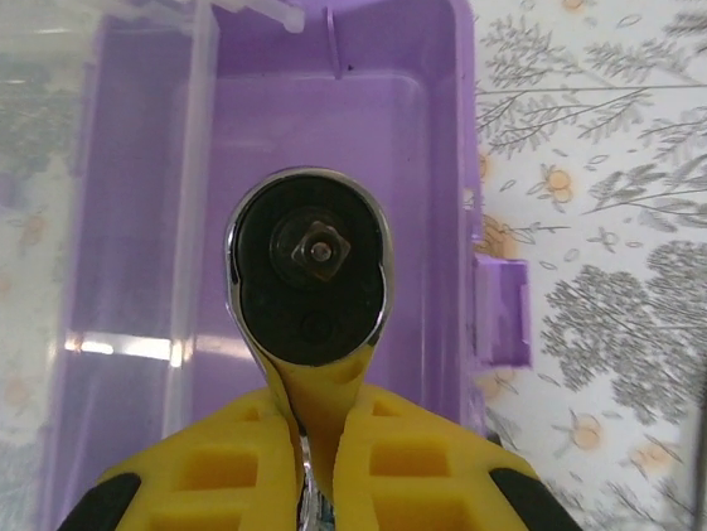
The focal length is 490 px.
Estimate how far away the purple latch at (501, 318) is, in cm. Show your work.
Actual size ≈ 4.7 cm
Endpoints: (500, 259), (503, 365)
Apparent size = √((503 − 500)² + (365 − 259)²) = 106 px
Distance = focal length × actual size ÷ apparent size = 490 × 4.7 ÷ 106 = 21.7 cm
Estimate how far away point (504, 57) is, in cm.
25.6
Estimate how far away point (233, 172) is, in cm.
26.4
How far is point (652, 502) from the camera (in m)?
0.215
